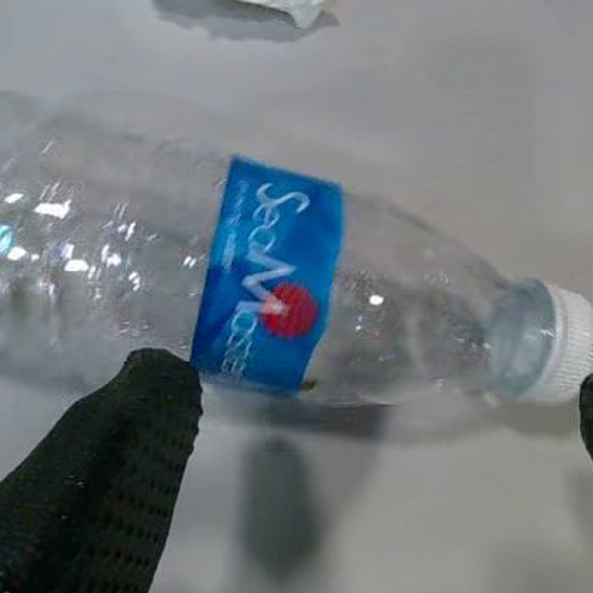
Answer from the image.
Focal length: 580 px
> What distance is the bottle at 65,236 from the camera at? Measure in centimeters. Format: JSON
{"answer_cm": 12.3}
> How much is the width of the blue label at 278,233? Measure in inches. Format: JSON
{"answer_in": 1.0}
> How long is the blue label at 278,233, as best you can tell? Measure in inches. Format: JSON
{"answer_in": 1.8}
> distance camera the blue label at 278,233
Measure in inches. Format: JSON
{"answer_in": 4.6}
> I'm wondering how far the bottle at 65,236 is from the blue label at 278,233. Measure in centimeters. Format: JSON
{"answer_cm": 4.7}
